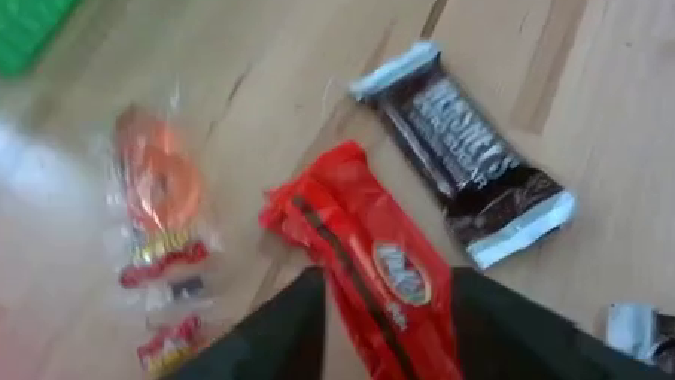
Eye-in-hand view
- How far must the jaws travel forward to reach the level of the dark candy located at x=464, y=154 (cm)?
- 4 cm more.
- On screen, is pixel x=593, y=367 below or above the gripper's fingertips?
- In the picture, pixel x=593, y=367 is below the gripper's fingertips.
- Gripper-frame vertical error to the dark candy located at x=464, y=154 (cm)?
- Move 2 cm up.
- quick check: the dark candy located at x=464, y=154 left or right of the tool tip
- Right for the dark candy located at x=464, y=154.
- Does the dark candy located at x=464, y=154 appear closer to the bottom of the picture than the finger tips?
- No.
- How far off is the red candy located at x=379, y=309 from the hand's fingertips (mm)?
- The gap is 9 mm.
